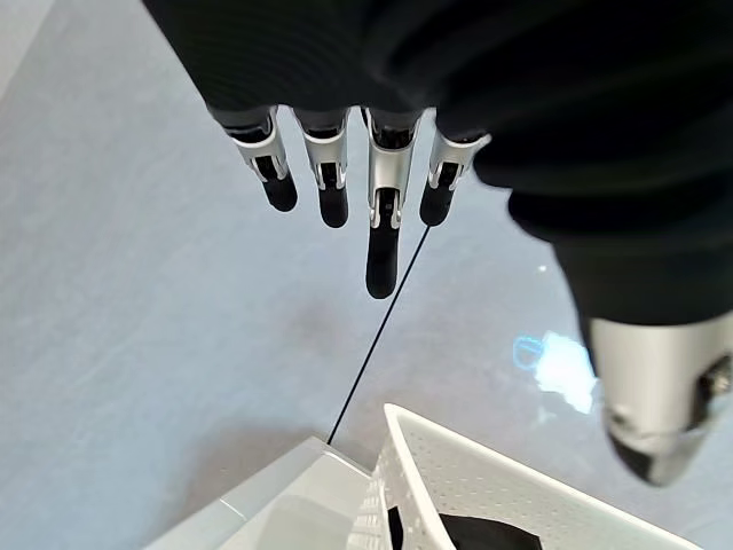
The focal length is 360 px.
depth of the point at (675, 423)
Use a full sentence. -> The camera sees the point at (675, 423) at a depth of 0.100 metres.
Pick the nearer of the point at (235, 372) and the point at (582, 283). Use a full sentence. -> Depth-wise, of the point at (235, 372) and the point at (582, 283), the nearer is the point at (582, 283).
Let me know the depth of the point at (173, 371). Use a full sentence. -> The photo places the point at (173, 371) at a depth of 0.607 metres.
is the point at (603, 289) closer than 0.06 metres to the camera
Return a boolean. -> false
For this image, is the point at (282, 343) less than 0.3 metres away from the camera? Return a boolean. -> false
